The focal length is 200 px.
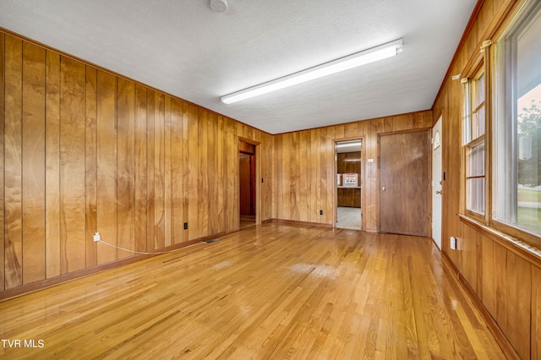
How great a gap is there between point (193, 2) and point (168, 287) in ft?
8.79

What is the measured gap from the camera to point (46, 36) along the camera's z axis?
2.01m

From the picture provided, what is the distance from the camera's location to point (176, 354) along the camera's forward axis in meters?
1.28

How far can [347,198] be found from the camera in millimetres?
9203

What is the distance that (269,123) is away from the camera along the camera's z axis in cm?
500

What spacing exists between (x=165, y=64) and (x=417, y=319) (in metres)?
3.66

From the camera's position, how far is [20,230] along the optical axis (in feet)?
6.63

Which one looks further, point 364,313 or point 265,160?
point 265,160

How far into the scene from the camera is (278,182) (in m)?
5.96

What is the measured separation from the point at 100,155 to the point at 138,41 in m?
1.47

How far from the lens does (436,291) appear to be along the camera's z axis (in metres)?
2.02

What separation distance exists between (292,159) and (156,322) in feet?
15.5

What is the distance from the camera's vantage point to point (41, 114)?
2.16 m

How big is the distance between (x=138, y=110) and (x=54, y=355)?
2.80 m

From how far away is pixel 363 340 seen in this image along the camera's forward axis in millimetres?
1381

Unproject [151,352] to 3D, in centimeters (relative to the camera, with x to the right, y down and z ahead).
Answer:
(-77, 112, 130)

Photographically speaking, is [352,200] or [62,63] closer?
[62,63]

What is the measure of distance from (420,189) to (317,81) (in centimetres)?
321

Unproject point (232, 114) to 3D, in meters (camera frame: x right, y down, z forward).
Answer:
(-0.83, -1.42, 4.34)

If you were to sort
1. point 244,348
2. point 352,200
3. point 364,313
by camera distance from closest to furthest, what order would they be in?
point 244,348
point 364,313
point 352,200

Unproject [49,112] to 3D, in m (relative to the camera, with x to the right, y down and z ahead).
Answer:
(-2.43, -0.74, 2.21)

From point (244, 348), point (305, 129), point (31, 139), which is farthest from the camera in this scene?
point (305, 129)

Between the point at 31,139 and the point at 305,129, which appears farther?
the point at 305,129
